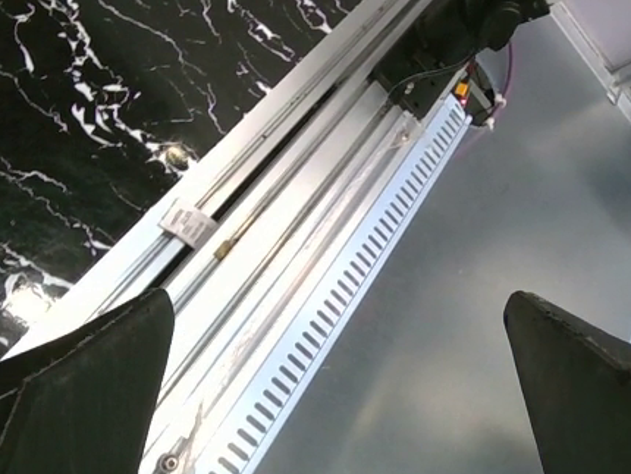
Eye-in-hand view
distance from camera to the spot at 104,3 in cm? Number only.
42.8

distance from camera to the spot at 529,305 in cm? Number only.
13.3

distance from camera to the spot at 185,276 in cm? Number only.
40.7

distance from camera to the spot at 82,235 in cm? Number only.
37.9

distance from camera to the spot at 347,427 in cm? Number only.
44.1

